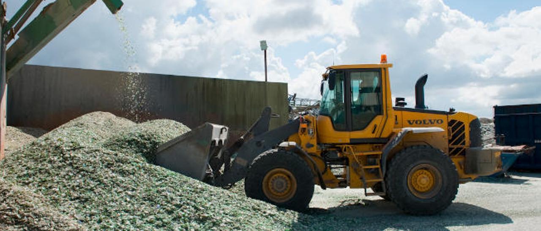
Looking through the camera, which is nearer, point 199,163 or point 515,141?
point 199,163

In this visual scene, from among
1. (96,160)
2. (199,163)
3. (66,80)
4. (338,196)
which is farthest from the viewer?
(66,80)

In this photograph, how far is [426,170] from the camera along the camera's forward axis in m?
7.24

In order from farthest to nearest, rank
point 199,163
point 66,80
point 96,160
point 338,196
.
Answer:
point 66,80 > point 338,196 > point 199,163 > point 96,160

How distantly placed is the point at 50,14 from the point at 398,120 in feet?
21.4

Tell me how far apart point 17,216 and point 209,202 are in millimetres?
2129

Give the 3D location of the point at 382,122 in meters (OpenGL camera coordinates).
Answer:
(1.88, -0.11, -7.50)

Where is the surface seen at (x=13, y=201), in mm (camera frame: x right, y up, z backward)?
(-2673, -895, -4660)

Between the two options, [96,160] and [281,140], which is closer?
[96,160]

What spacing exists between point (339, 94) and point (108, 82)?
9402mm

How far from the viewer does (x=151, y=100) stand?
49.8 ft

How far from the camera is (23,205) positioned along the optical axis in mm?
4637

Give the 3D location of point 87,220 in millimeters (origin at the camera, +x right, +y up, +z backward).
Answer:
(-1994, -1150, -4883)

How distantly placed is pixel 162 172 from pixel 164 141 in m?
1.64

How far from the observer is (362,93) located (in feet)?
24.7

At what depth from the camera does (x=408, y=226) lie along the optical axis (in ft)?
21.1

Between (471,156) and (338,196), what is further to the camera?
(338,196)

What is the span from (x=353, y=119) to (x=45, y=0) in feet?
19.6

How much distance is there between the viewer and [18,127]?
41.1ft

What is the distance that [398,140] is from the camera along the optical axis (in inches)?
285

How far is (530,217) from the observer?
6.86 meters

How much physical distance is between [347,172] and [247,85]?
406 inches

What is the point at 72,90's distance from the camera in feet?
45.6
